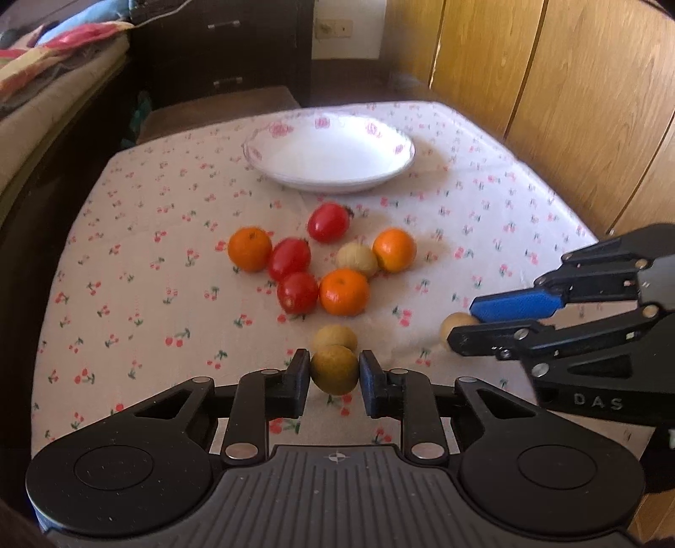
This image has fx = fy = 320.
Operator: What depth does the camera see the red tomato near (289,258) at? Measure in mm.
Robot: About 221 millimetres.
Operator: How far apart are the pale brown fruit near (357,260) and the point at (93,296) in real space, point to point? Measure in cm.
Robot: About 21.9 centimetres.
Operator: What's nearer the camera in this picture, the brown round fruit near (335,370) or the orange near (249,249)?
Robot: The brown round fruit.
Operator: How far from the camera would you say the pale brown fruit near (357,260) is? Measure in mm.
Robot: About 224 millimetres.
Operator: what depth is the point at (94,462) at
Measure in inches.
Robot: About 1.8 inches.
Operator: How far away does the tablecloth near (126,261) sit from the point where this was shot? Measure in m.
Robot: About 0.231 metres.
